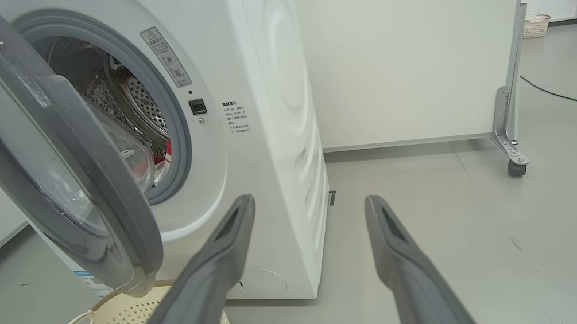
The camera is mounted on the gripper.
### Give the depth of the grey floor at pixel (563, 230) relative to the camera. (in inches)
25.0

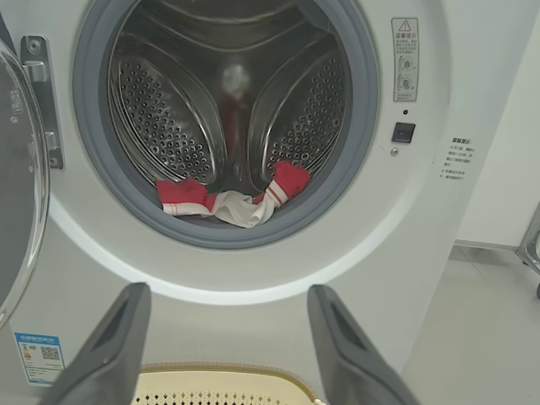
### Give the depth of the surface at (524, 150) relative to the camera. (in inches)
43.0

